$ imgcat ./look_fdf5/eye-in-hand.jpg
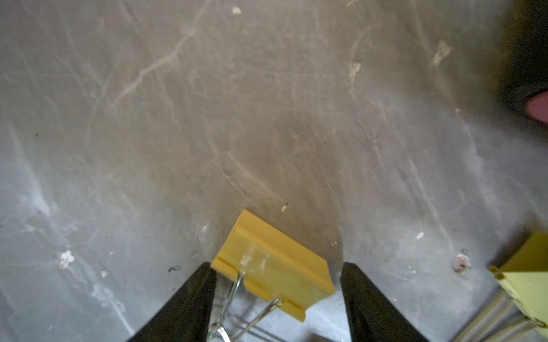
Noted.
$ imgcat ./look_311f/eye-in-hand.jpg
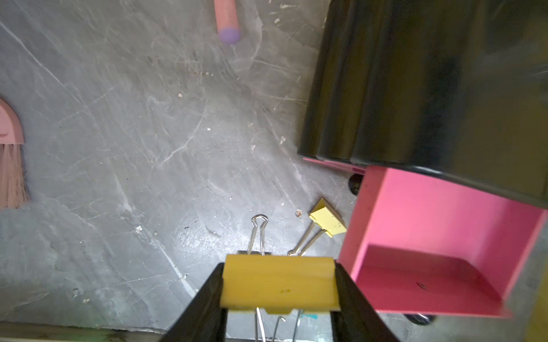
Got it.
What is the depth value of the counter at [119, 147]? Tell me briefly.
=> The counter at [119, 147] sits about 0.226 m away.
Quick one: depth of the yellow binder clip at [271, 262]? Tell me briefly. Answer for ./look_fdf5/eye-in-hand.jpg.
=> Approximately 0.086 m.
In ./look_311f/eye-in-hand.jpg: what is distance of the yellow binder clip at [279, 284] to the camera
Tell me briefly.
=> It's roughly 0.072 m from the lens.
